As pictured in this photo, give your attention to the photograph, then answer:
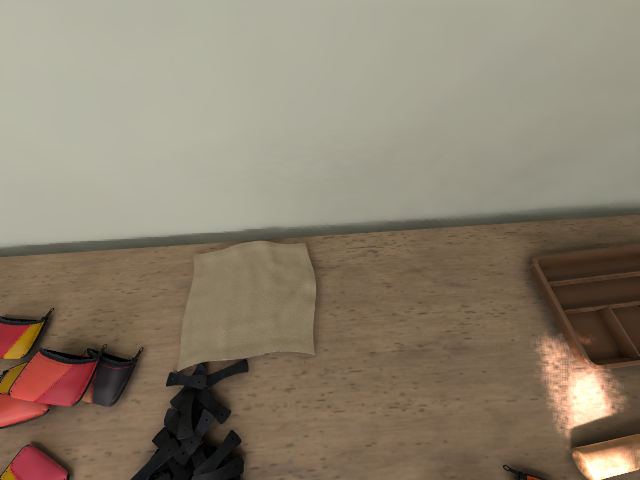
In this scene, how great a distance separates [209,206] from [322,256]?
0.728 ft

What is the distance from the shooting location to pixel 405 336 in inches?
17.29

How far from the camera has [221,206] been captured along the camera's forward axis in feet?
1.568

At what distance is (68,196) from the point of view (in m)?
0.429

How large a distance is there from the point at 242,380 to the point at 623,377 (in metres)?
0.575

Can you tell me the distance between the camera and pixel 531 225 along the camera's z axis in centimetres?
53.0

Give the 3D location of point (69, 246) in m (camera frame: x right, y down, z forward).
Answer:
(-0.528, 0.014, 0.568)

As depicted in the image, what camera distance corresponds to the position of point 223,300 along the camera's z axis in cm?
47.1

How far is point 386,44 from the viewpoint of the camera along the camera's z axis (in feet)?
0.864

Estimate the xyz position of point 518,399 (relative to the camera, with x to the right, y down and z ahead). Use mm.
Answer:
(291, 233, 394)

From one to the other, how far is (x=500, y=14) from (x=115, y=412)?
0.675m

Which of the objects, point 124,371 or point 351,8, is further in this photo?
point 124,371

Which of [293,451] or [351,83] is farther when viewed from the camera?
[293,451]

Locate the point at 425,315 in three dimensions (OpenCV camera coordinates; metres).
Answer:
(0.178, 0.127, 0.454)

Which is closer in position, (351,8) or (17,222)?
(351,8)

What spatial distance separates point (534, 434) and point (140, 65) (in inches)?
25.93

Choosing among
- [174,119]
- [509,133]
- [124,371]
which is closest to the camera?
[174,119]

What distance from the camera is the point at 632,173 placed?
468mm

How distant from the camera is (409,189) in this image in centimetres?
46.9

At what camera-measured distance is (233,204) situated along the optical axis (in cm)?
47.5

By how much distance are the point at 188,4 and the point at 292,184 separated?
0.807 feet

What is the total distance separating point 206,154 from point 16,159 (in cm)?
24.8

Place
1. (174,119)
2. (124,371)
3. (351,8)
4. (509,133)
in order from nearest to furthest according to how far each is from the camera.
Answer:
(351,8), (174,119), (509,133), (124,371)
